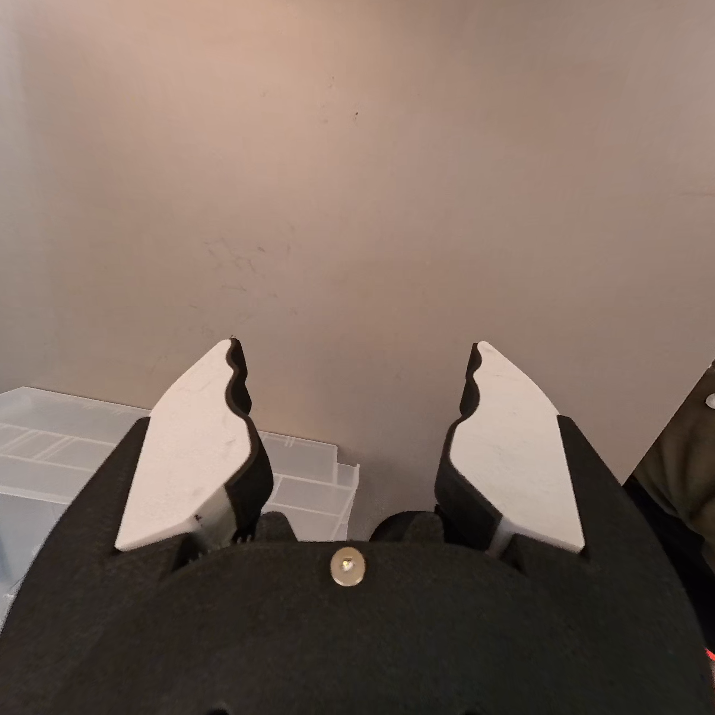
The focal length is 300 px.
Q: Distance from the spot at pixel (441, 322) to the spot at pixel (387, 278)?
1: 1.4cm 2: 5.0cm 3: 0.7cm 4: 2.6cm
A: 2
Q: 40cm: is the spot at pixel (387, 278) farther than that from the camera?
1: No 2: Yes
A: 1
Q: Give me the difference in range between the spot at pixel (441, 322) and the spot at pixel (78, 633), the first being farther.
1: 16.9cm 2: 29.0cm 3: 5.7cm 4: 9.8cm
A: 1
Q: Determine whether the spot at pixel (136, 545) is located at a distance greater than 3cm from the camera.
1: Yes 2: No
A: 1
